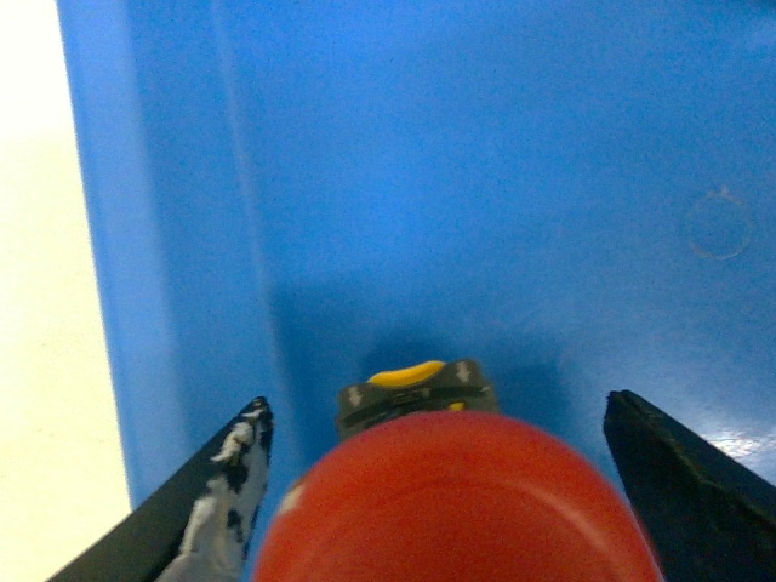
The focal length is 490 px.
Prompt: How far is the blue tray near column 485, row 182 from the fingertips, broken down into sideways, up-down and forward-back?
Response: 12 millimetres to the right; 36 millimetres up; 40 millimetres forward

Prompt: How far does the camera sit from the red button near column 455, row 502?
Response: about 58 millimetres

